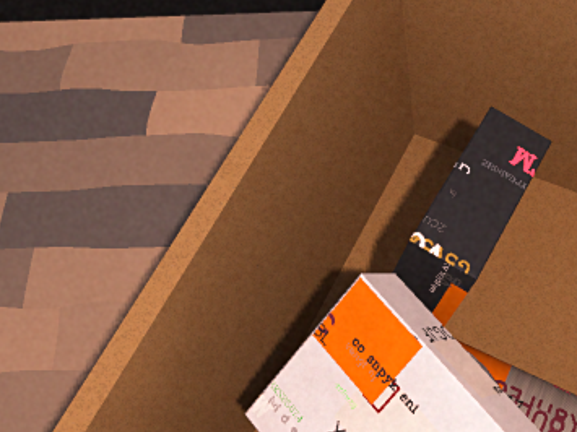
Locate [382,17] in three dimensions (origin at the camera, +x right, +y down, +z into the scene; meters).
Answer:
(0.044, -0.094, 0.484)

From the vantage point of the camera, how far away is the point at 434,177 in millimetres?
587

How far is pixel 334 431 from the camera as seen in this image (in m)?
0.38

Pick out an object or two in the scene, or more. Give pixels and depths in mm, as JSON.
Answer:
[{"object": "box", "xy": [394, 429], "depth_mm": 364}]

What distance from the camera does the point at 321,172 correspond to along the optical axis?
48.5cm

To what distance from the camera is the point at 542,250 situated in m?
0.55

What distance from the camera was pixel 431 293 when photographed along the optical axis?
0.42 m

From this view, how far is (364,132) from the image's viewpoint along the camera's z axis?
0.52m

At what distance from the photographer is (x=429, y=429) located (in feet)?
1.17

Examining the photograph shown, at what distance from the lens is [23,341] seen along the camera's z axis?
1.909ft

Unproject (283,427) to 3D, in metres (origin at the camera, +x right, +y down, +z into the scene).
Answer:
(-0.001, 0.078, 0.390)
